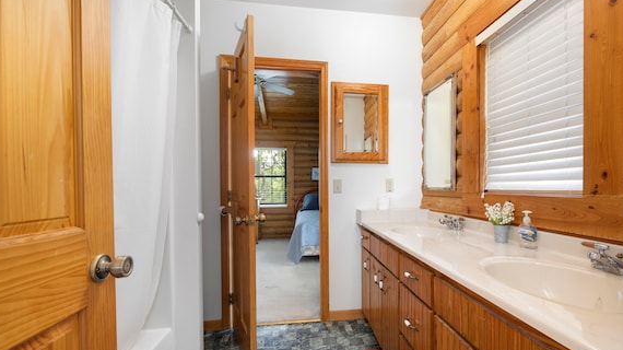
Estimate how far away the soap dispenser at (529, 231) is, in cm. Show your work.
Endpoints: (528, 210), (528, 248)
True size: about 17.7 cm
Size in pixels = 248 - 210 = 38 px
Focal length: about 260 px
Depth = focal length * true size / size in pixels = 260 * 17.7 / 38 = 121.1 cm
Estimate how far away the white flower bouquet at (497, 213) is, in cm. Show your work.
Endpoints: (485, 212), (514, 212)
True size: about 15.6 cm
Size in pixels = 514 - 485 = 29 px
Depth = focal length * true size / size in pixels = 260 * 15.6 / 29 = 139.9 cm
